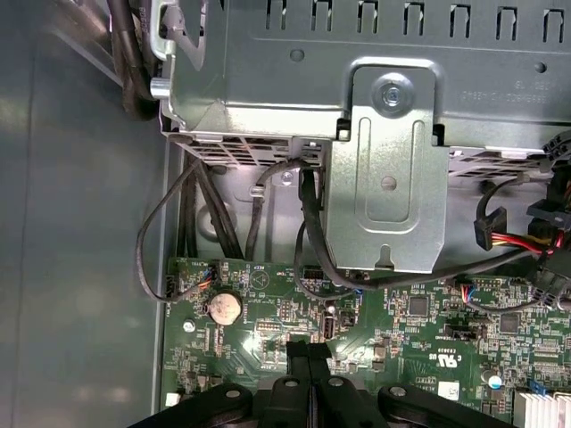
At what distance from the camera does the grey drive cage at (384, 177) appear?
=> Maybe 14.4 centimetres.
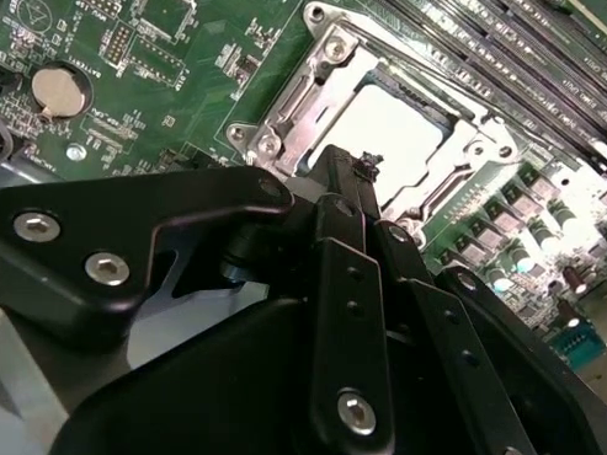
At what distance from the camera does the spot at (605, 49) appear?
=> Maybe 17.2 centimetres.
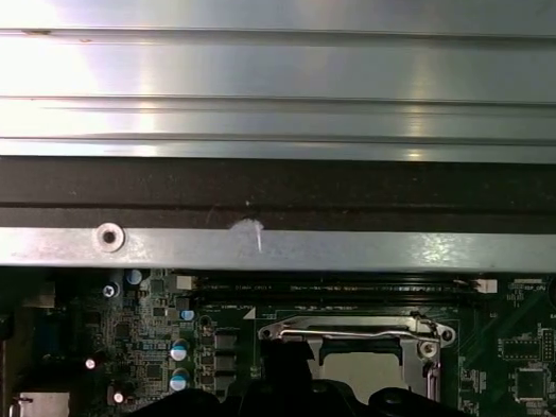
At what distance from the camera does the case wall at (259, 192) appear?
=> Maybe 6.9 centimetres.
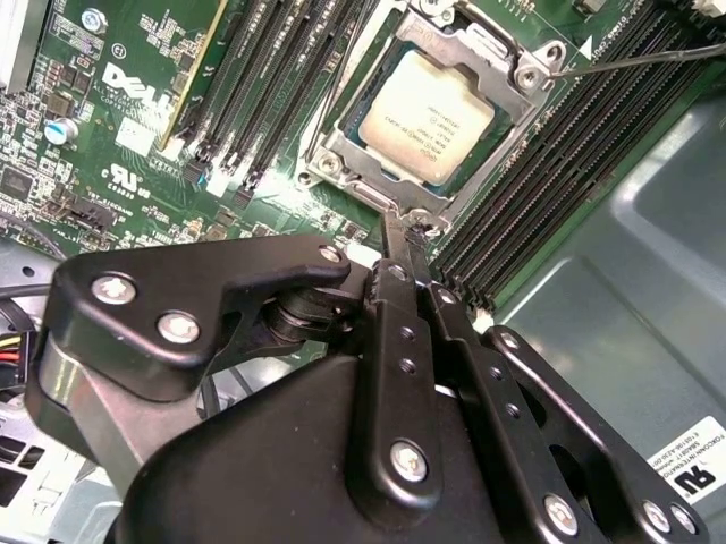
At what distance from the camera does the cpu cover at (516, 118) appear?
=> Maybe 16.8 centimetres.
